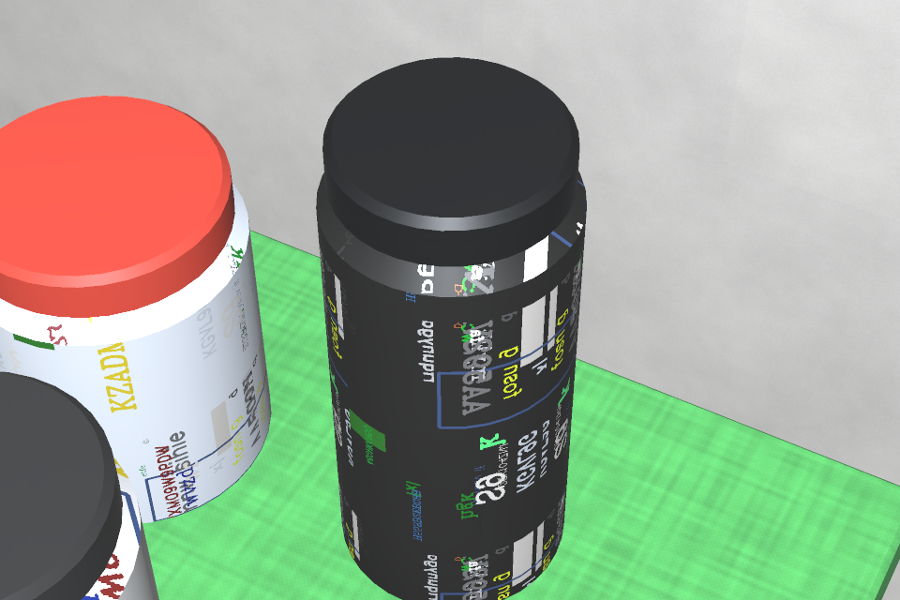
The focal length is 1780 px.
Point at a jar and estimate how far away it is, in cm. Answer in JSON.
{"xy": [452, 323], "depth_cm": 39.9}
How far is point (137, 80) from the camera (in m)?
0.884
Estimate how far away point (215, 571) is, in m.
0.499
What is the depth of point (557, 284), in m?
0.406
